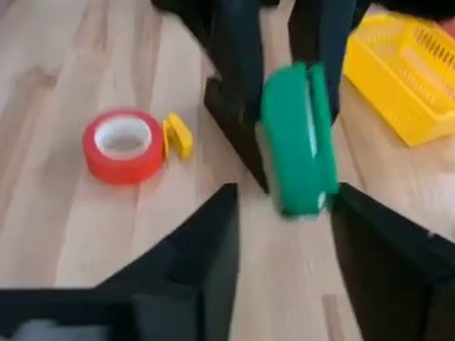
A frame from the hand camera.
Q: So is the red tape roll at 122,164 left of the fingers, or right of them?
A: Left.
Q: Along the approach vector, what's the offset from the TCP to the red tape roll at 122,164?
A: Roughly 17.8 cm.
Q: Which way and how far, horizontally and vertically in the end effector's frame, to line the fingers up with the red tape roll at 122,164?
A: 10.9 cm left, then 6.7 cm down.
